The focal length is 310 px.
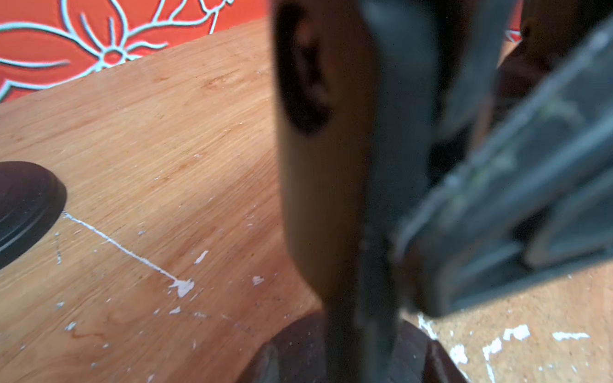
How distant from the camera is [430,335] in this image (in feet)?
0.532

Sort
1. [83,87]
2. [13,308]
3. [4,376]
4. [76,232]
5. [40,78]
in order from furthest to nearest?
[40,78]
[83,87]
[76,232]
[13,308]
[4,376]

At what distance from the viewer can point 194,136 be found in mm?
320

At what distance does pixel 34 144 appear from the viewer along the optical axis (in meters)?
0.331

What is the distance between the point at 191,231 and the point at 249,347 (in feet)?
0.311

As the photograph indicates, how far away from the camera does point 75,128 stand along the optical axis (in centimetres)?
34.6

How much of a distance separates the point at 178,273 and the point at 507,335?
197 millimetres

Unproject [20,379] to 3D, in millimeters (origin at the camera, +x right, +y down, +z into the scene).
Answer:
(-139, 86, 176)

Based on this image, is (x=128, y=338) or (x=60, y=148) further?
(x=60, y=148)

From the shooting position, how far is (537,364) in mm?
146

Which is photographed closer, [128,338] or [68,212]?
[128,338]

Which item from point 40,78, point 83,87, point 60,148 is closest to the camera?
point 60,148

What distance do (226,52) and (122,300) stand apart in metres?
0.374

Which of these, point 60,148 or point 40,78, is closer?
point 60,148

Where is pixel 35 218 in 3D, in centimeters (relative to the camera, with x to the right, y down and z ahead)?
(-18.4, 1.7, 24.2)

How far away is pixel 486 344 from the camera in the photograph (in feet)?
0.510

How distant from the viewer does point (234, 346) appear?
0.173m

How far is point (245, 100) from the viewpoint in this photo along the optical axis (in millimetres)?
367

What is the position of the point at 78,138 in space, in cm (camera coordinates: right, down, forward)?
(-21.8, -4.9, 33.3)

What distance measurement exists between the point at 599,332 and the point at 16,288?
341 millimetres

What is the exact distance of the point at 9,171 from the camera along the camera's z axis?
0.271m

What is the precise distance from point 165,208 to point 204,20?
43.0 cm

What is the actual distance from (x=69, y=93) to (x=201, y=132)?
200 millimetres
